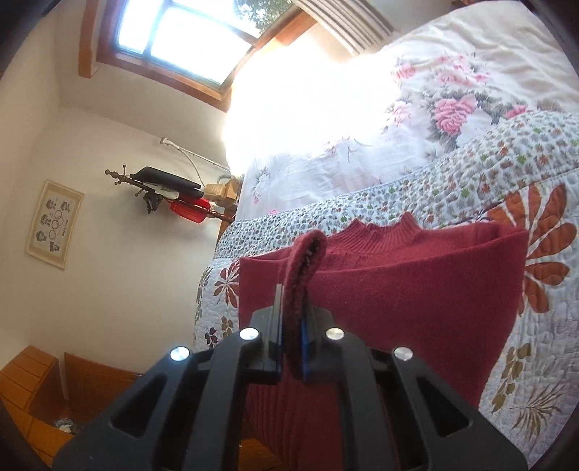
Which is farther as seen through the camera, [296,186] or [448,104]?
[296,186]

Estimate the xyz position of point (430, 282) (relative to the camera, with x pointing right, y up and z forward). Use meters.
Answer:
(0.145, -0.047, 0.196)

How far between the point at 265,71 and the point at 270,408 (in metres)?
2.02

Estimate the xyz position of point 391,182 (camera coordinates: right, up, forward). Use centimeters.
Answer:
(20.4, 11.1, 41.2)

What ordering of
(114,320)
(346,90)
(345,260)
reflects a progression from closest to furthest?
(345,260) < (346,90) < (114,320)

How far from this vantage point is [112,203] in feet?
6.23

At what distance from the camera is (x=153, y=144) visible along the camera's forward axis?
2255 mm

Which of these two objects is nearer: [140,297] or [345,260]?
[345,260]

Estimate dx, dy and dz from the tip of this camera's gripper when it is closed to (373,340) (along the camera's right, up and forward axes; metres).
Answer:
(0.094, -0.082, 0.093)

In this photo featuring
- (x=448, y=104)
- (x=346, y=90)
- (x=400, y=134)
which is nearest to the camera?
(x=448, y=104)

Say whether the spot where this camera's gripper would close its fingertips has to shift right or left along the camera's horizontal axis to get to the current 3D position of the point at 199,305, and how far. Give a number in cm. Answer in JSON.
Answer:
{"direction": "left", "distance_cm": 29.7}

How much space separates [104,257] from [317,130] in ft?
8.00

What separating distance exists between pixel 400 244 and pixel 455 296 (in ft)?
0.42

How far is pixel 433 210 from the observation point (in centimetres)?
27.8

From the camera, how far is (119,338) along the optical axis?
1757 millimetres

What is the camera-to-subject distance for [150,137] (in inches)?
87.86

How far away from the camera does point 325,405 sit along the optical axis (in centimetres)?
22.8

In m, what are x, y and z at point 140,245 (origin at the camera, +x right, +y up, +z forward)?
(-1.687, -0.097, 2.095)

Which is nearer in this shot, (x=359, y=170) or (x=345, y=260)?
(x=345, y=260)

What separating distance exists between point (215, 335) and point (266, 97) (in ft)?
6.35

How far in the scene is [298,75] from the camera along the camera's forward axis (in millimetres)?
1459

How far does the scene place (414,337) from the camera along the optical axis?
0.19 metres

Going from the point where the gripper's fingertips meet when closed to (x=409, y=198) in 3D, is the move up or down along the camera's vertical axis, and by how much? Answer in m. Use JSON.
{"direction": "up", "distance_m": 0.104}

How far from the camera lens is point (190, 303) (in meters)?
2.38

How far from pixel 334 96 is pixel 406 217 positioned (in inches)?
33.42

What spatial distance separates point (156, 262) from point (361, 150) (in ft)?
7.92

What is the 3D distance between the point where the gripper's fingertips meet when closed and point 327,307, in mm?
178
